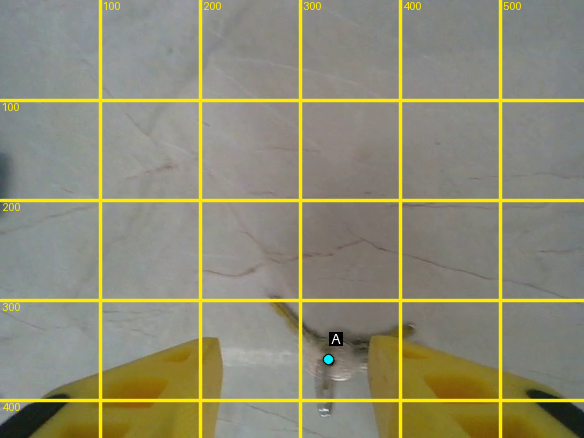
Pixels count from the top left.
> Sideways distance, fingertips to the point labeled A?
0.6 inches right
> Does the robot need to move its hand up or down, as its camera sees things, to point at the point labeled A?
down
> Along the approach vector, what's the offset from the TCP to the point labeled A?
1.4 inches
